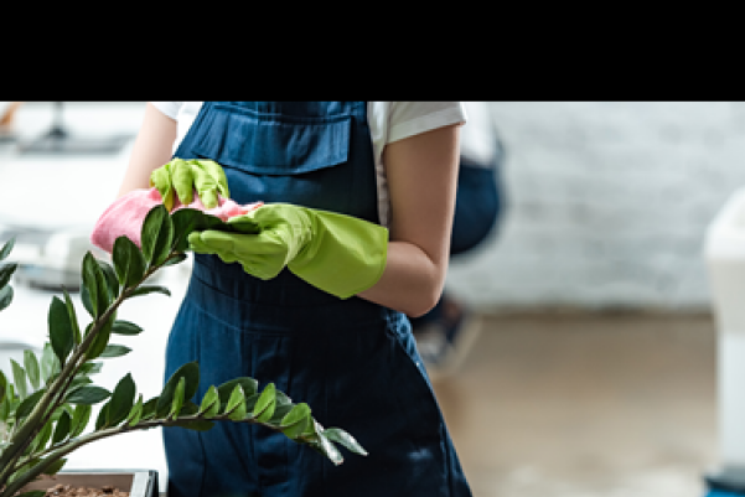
(1) What is the depth value of the pink cleaning cloth seen at (x=139, y=210)? (Unit: meters) Leave out the unit.
Solution: 2.39
